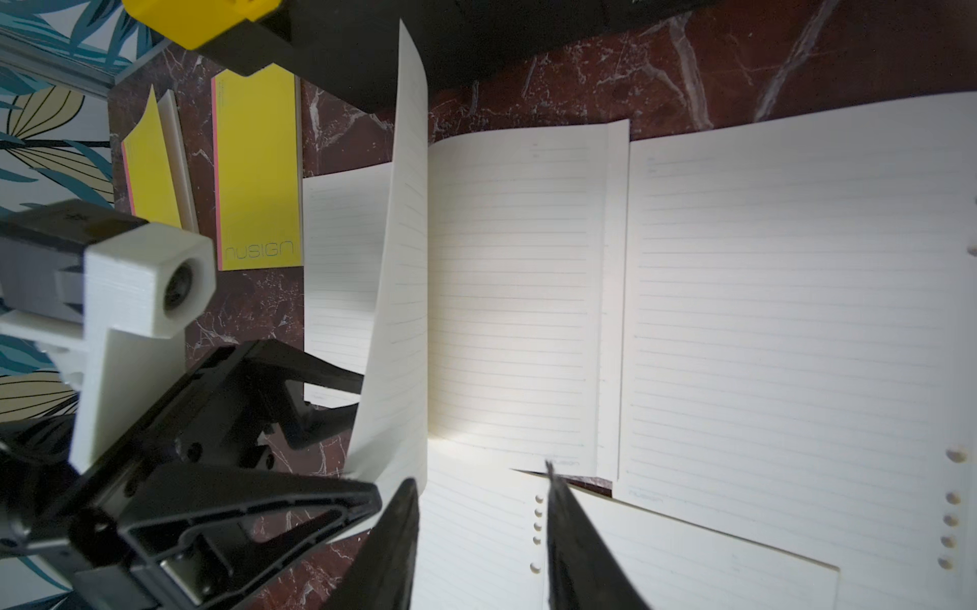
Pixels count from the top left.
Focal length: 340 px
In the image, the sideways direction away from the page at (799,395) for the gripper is left.
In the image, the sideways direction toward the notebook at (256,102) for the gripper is left.
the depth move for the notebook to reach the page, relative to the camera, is closer
